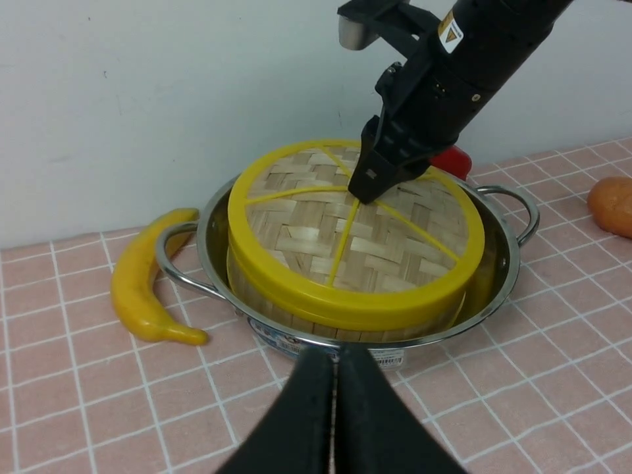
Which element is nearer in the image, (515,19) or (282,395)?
(282,395)

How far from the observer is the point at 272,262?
45.0 cm

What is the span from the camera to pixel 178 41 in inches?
20.59

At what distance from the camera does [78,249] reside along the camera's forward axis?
586 millimetres

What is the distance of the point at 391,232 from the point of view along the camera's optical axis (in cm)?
47.9

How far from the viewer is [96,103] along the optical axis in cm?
52.7

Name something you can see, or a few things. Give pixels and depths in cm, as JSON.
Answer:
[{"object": "pot", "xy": [499, 276], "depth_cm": 49.3}]

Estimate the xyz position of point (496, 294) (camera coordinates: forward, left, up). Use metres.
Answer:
(0.466, -0.142, -0.045)

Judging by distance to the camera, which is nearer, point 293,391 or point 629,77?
point 293,391

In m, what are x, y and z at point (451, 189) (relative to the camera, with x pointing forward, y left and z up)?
(0.548, -0.126, 0.044)

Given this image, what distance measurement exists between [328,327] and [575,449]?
20.7 cm

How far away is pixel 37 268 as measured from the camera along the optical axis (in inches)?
22.12

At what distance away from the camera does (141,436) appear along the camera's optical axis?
17.00 inches

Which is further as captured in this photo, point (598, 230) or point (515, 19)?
point (598, 230)

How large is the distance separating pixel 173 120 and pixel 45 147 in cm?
11.5

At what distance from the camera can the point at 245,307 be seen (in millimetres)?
438

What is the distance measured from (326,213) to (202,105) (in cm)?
18.0

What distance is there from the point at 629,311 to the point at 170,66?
18.98 inches
